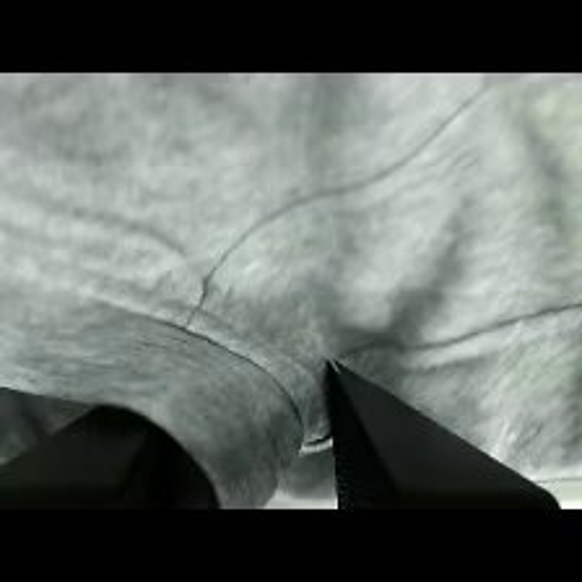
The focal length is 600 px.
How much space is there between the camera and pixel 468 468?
107mm

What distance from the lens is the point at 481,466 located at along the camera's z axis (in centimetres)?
10.9

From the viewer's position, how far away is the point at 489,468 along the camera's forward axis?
109 mm

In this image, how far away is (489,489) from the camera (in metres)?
0.11
